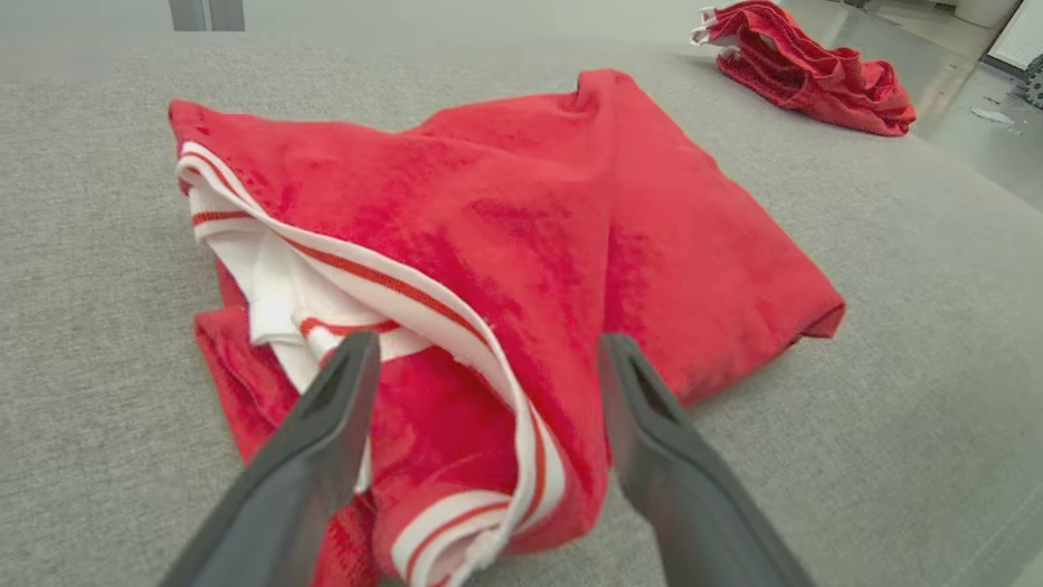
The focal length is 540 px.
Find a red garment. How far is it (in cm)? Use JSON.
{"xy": [523, 227], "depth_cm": 15.4}
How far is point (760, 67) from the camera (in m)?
0.45
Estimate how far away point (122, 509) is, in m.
0.13
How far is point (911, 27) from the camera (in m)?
3.43
